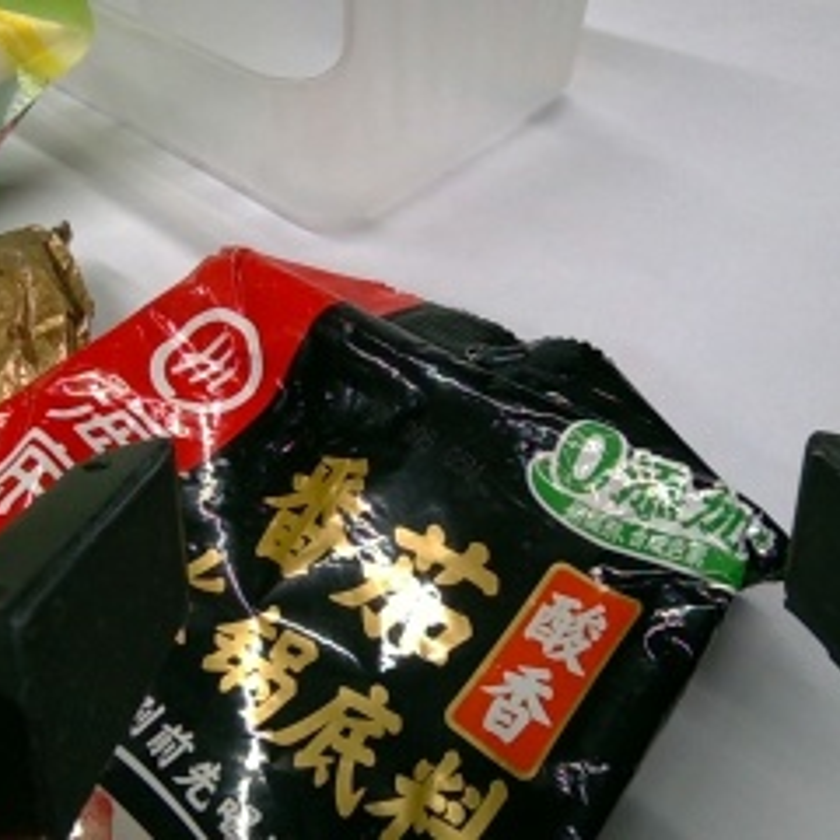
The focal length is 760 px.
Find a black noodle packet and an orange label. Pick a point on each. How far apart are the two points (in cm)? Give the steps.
Black noodle packet: at (474, 547), depth ≈ 12.9 cm
Orange label: at (509, 712), depth ≈ 11.4 cm
Gap across the image ≈ 2.3 cm
Depth gap = 12.9 - 11.4 = 1.5 cm
Straight-line distance = sqrt(gap across the image^2 + depth gap^2) = sqrt(2.3^2 + 1.5^2) = 2.7 cm
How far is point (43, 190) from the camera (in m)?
0.271
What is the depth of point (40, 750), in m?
0.064
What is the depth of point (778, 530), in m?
0.122
